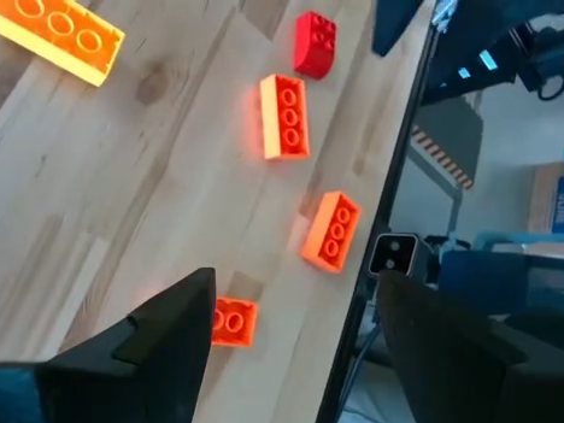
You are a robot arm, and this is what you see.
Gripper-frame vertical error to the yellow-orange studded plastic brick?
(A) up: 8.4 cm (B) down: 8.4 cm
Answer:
(A) up: 8.4 cm
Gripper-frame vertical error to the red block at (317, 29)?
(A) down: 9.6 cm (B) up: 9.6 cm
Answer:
(B) up: 9.6 cm
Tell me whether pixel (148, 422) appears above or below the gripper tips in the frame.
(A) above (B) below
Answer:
(B) below
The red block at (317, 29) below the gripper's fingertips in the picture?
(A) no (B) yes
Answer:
(A) no
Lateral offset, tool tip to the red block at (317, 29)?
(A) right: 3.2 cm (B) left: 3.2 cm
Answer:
(A) right: 3.2 cm
